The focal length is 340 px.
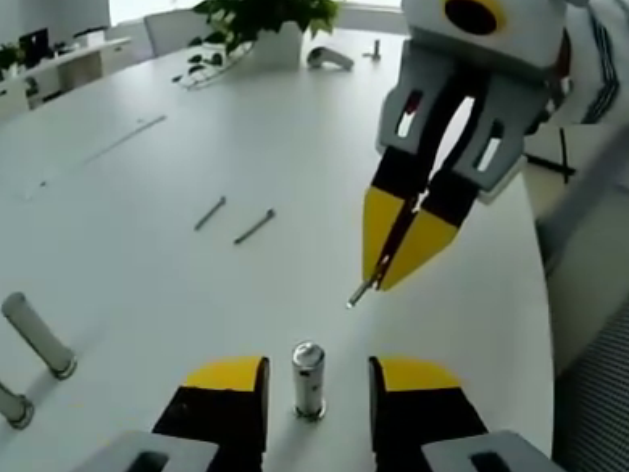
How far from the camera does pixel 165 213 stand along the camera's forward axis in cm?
31.1

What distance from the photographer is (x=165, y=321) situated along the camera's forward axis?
21.5 centimetres

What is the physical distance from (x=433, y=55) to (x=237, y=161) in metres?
0.287

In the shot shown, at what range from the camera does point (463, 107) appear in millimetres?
593

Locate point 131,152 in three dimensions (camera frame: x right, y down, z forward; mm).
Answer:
(-260, -115, 424)

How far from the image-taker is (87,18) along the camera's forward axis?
300.9cm

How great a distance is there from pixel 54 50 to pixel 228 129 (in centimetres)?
342.5

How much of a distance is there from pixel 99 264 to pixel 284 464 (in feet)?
0.718

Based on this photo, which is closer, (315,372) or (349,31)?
(315,372)

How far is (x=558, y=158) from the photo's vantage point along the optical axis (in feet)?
6.560

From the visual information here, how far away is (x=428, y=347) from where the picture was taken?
20.5 cm

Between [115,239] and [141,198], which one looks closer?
[115,239]

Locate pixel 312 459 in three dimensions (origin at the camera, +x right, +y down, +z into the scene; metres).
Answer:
(-0.001, 0.117, 0.150)

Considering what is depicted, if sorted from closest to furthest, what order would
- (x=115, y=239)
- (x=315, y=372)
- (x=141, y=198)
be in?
1. (x=315, y=372)
2. (x=115, y=239)
3. (x=141, y=198)

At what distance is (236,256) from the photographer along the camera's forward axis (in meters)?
0.269

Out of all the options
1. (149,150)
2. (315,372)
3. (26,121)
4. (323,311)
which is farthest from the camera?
(26,121)

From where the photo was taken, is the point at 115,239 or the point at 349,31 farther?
the point at 349,31

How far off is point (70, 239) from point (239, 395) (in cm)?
29.2

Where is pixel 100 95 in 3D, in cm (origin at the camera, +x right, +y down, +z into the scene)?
(-55.6, -35.2, 70.4)

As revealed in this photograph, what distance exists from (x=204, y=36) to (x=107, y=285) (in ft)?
5.453

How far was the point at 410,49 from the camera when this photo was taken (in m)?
0.156

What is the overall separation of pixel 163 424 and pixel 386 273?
0.121 metres

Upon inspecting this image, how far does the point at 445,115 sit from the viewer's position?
0.542 ft
